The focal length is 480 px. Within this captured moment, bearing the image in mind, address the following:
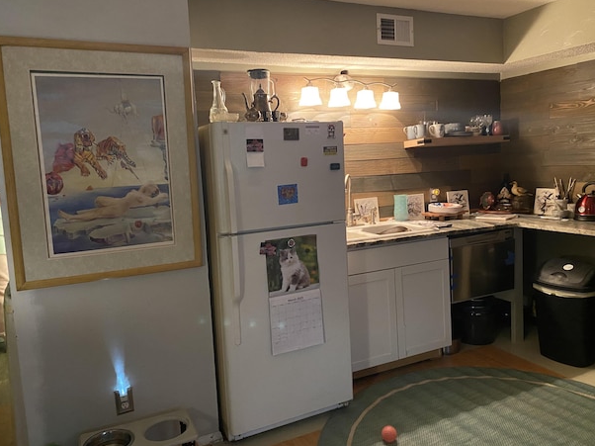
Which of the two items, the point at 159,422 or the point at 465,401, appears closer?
the point at 159,422

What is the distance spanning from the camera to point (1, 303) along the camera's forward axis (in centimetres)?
398

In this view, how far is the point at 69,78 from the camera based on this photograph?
2.01m

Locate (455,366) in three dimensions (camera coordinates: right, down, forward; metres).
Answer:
(1.05, 0.95, 3.20)

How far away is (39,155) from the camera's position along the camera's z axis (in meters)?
1.99

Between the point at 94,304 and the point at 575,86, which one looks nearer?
the point at 94,304

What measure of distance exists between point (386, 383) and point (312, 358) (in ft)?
2.31

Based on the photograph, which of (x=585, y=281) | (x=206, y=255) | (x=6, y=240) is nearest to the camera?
(x=6, y=240)

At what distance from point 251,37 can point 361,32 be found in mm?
734

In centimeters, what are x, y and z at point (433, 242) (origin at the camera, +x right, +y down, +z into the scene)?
(89, 13, 314)

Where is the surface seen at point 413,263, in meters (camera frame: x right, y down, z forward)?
(0.74, 0.26, 3.09)

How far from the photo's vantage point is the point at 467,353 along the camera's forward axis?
340 centimetres

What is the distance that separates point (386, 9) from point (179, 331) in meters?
2.32

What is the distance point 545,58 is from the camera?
11.1 feet

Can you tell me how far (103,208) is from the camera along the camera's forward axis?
2119mm

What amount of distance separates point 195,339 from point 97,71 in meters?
1.32

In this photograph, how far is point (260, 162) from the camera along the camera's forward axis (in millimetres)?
2329

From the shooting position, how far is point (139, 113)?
2151 mm

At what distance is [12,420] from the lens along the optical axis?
283 centimetres

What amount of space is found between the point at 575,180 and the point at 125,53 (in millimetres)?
3182

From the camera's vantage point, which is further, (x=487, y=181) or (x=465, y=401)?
(x=487, y=181)

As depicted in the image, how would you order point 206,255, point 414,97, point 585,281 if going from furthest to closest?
point 414,97 → point 585,281 → point 206,255

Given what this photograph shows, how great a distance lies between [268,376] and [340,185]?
3.48 feet
